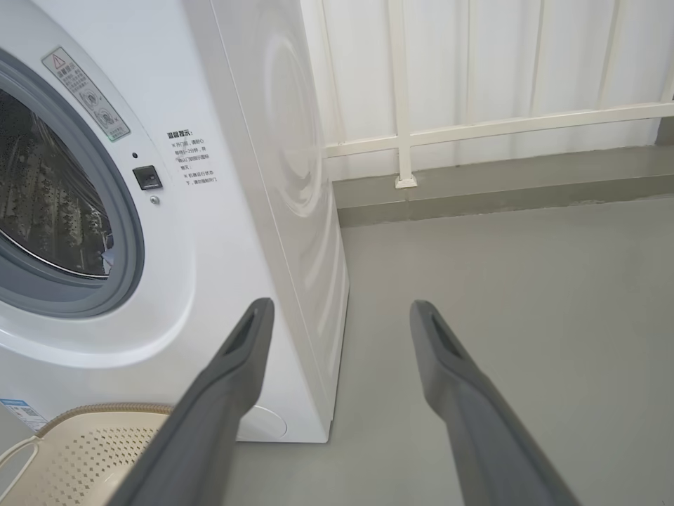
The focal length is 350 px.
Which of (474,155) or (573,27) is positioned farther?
(474,155)

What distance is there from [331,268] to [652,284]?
66.3 cm

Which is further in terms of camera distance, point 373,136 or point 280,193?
point 373,136

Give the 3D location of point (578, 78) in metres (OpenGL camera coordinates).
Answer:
(0.678, 0.491, -0.966)

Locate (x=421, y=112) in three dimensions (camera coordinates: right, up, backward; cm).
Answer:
(26.2, 43.2, -107.9)

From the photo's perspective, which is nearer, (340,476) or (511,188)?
(340,476)

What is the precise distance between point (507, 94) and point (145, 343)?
111.1 centimetres

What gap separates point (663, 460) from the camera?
440 millimetres

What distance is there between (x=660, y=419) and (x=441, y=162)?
37.11 inches

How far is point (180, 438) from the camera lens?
6.1cm

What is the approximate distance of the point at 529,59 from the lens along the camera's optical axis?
3.160 ft

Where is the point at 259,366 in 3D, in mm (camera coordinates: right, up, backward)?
(-19, -29, -87)

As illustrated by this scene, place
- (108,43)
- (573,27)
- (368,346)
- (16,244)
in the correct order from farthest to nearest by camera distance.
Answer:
1. (573,27)
2. (368,346)
3. (16,244)
4. (108,43)

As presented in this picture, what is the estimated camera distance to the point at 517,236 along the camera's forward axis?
942mm

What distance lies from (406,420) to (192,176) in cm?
48.1

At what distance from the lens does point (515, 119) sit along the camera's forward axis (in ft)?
3.39

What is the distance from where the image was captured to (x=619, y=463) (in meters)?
0.45

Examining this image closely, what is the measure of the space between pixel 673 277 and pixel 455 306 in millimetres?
455

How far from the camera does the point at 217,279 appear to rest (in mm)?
356

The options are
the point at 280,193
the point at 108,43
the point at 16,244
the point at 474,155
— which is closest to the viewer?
the point at 108,43

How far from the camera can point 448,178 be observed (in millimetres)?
1169

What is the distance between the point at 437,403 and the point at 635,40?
1.27 m

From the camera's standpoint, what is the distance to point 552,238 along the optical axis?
0.90 meters
